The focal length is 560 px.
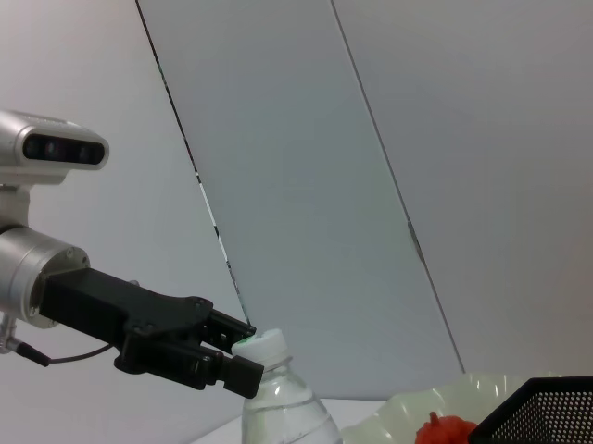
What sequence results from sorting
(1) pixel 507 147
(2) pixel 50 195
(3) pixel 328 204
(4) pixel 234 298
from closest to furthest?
1. (1) pixel 507 147
2. (3) pixel 328 204
3. (2) pixel 50 195
4. (4) pixel 234 298

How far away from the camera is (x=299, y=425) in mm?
314

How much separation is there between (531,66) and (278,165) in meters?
0.382

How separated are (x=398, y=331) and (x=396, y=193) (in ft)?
0.580

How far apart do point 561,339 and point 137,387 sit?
596 millimetres

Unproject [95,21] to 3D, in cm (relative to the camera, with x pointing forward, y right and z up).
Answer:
(92.9, -33.9, 33.1)

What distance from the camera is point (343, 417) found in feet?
2.393

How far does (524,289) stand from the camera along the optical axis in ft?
1.817

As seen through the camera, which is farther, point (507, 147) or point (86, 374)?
point (86, 374)

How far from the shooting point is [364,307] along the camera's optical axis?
2.404 ft

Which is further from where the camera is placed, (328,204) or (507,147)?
(328,204)

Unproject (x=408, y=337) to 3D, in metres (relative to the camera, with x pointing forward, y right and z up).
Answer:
(0.687, 0.129, -0.139)

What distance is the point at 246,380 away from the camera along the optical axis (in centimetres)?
31.7

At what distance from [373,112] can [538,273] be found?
248 mm

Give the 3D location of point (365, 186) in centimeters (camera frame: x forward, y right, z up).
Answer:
(67.8, 7.6, 4.5)

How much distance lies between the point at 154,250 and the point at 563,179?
0.621m

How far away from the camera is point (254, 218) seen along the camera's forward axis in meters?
0.871

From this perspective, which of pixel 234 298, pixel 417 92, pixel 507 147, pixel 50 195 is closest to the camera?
pixel 507 147

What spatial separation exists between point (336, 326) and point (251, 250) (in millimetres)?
200

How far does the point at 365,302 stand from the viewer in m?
0.728

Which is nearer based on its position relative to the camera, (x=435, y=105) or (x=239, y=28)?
(x=435, y=105)

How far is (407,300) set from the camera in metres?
0.674

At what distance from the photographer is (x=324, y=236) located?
2.482ft
